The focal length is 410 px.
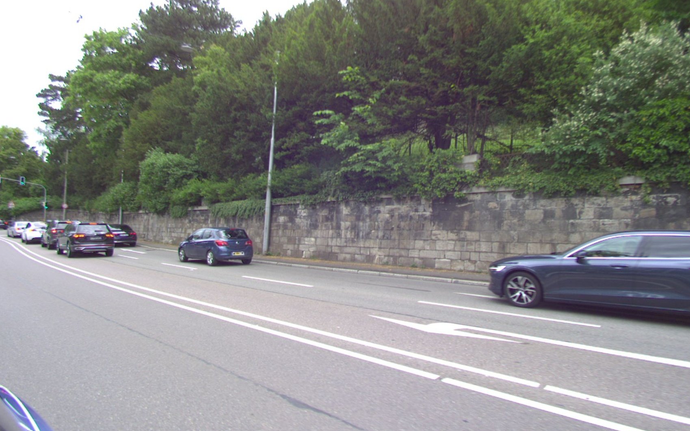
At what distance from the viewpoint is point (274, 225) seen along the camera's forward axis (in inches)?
740

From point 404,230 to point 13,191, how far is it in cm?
7205

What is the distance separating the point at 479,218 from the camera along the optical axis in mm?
11922

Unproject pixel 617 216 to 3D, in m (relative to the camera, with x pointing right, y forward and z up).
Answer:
(6.55, 9.60, -0.04)

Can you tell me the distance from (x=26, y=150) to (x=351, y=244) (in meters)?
73.5

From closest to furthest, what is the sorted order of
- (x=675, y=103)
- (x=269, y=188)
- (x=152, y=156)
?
(x=675, y=103)
(x=269, y=188)
(x=152, y=156)

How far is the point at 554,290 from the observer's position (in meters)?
6.90

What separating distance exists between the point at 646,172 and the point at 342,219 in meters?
9.62

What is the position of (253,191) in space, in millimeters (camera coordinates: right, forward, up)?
(-4800, 21414, 1223)

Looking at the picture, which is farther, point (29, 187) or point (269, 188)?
point (29, 187)

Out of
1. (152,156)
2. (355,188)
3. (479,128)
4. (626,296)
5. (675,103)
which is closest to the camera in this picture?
(626,296)

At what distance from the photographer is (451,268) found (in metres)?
12.3

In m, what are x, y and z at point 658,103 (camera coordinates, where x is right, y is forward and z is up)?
(6.84, 8.72, 2.38)

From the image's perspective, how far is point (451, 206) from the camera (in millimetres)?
12514

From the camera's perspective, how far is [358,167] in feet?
45.6

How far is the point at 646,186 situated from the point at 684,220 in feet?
3.26

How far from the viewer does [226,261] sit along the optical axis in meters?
14.6

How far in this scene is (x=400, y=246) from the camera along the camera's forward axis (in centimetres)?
1373

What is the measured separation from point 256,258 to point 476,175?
8353 millimetres

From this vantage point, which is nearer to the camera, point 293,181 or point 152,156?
point 293,181

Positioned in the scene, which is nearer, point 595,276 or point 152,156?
point 595,276

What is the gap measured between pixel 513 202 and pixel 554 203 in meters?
1.05

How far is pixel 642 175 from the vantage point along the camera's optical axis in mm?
9217
